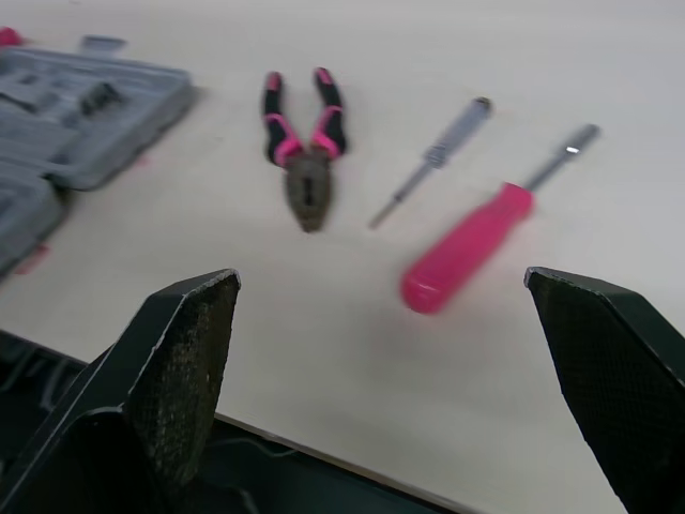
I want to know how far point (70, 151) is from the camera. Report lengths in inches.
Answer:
10.3 in, roughly.
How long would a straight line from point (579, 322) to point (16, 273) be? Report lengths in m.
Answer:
Just about 0.256 m.
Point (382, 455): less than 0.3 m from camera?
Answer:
Yes
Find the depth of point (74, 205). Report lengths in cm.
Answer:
It's roughly 24.7 cm from the lens.
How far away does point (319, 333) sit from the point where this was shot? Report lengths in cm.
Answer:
Depth: 18.3 cm.
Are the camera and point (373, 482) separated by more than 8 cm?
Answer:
Yes
